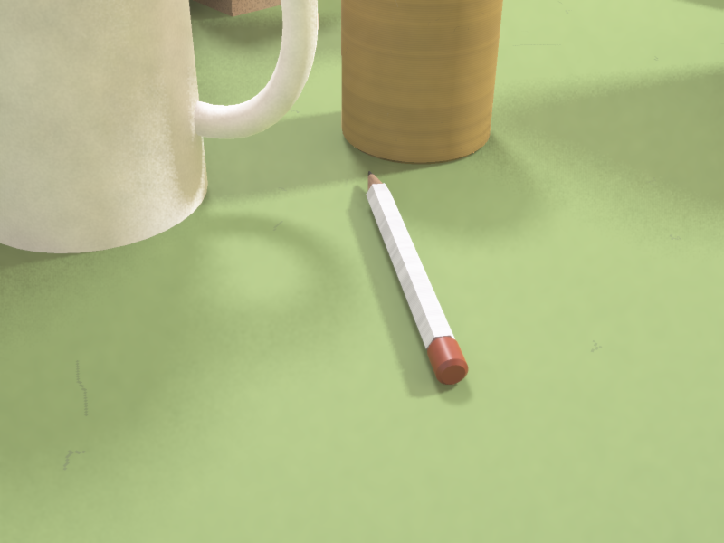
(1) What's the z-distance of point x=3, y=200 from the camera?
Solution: 0.240 m
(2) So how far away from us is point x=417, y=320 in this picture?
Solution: 0.214 m
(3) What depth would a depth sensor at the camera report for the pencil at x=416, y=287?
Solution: 0.221 m
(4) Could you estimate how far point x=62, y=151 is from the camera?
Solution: 0.229 m
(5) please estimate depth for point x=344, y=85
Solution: 0.297 m
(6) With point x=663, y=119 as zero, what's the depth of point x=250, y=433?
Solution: -0.138 m
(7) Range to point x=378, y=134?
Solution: 0.290 m
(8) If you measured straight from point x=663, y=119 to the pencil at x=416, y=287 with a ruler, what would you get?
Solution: 0.156 m
